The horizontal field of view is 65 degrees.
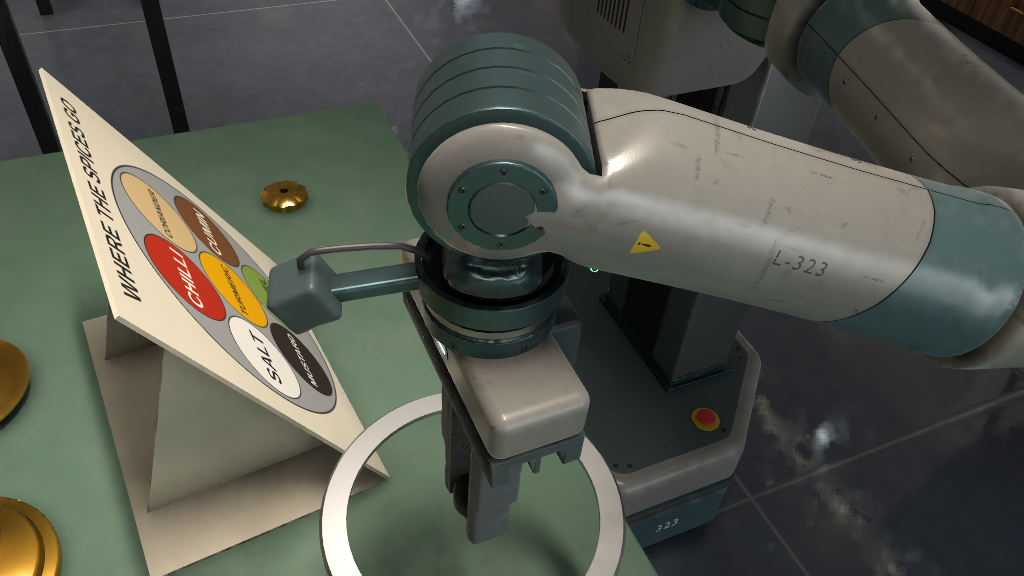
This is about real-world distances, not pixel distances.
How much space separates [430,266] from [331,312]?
0.049 m

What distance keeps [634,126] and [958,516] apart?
1.589 metres

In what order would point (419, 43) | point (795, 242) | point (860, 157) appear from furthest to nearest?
point (419, 43) → point (860, 157) → point (795, 242)

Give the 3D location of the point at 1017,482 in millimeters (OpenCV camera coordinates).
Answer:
(1030, 396, 1631)

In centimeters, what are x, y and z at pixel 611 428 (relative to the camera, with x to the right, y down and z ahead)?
(16.6, 23.4, 133.4)

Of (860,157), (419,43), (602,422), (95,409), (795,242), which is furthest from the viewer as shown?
(419,43)

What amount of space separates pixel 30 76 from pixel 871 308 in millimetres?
2189

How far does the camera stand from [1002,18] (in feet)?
9.879

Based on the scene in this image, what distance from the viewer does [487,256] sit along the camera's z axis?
0.313m

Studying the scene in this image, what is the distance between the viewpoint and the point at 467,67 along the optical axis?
0.973ft

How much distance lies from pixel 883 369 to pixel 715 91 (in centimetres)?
104.2

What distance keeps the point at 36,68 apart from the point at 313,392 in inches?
96.11

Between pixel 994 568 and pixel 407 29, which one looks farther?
pixel 407 29

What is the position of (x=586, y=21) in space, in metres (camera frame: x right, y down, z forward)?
(0.092, -0.328, 0.986)

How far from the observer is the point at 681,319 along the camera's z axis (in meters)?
1.316

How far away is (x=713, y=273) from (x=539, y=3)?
9.997 feet

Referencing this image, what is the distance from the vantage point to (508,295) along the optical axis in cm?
32.8

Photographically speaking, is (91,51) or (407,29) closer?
(91,51)

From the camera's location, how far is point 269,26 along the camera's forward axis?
9.360 ft

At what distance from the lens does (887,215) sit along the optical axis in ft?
1.061

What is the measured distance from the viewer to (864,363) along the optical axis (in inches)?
72.66

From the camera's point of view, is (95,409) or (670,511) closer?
(95,409)

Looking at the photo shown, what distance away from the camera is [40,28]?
8.940 ft
